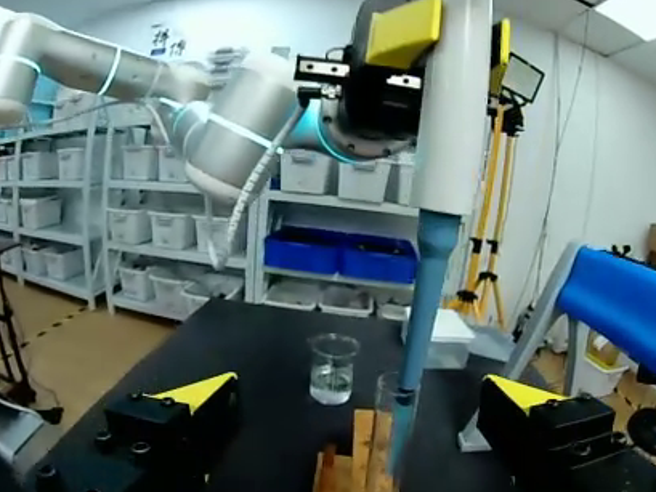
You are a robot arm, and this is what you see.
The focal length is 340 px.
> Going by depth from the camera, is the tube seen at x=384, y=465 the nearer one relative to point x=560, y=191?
yes
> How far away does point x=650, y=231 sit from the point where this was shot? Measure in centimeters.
201.1 centimeters
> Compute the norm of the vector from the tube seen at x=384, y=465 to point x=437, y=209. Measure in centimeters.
13.0 centimeters
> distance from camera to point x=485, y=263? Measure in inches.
85.7 inches
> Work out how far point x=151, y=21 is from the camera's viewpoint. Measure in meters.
2.219 meters
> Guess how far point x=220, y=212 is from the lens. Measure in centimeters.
230.6 centimeters
